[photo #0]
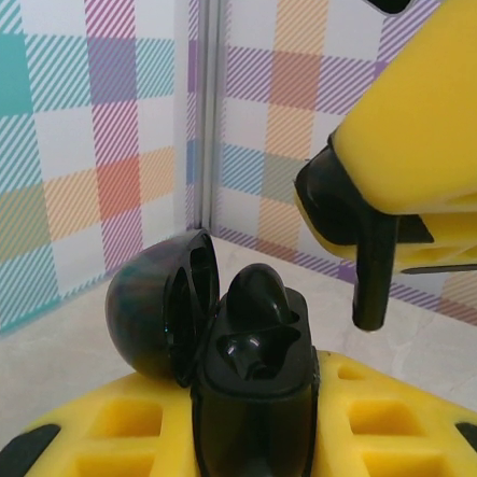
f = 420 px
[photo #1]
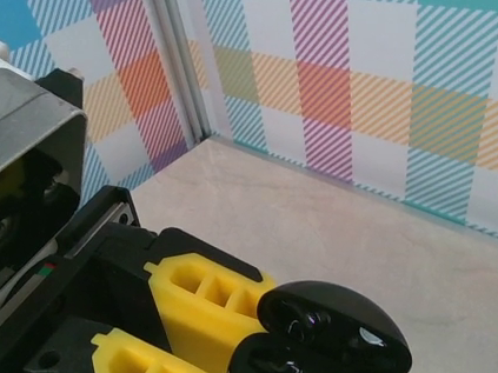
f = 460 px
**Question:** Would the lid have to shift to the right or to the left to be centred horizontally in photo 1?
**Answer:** left

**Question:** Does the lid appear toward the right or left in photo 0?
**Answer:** left

